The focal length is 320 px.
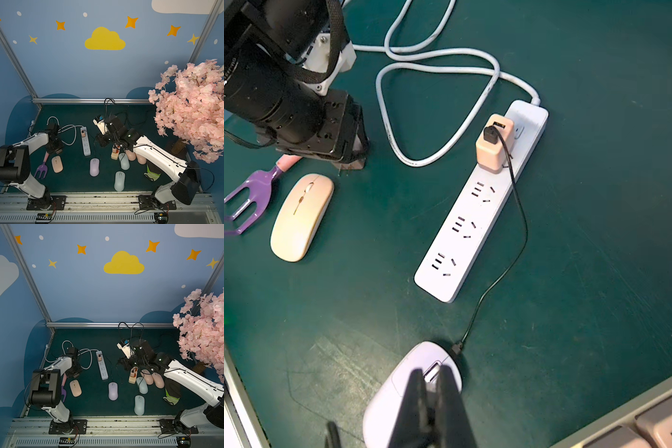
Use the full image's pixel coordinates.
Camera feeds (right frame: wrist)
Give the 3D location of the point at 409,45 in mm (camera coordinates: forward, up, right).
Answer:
(488, 262, -62)

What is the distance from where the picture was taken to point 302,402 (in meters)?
0.340

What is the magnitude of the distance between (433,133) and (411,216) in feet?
0.371

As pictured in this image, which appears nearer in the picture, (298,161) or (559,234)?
(559,234)

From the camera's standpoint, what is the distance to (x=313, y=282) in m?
0.384

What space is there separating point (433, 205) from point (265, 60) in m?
0.221

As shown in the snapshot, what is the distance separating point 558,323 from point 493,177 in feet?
0.500

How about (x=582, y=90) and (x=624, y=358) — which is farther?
(x=582, y=90)

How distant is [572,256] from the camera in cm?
34.2

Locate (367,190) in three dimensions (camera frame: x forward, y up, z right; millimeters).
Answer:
(414, 43, -107)

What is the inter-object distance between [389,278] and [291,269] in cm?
13.5

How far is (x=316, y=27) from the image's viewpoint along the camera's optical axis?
9.28 inches

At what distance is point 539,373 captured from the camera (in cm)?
31.3

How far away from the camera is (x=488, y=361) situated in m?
0.324

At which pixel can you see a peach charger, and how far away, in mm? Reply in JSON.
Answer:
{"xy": [495, 143], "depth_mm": 327}

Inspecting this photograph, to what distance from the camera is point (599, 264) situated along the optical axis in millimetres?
335

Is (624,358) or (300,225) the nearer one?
(624,358)

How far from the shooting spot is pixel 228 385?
358 mm
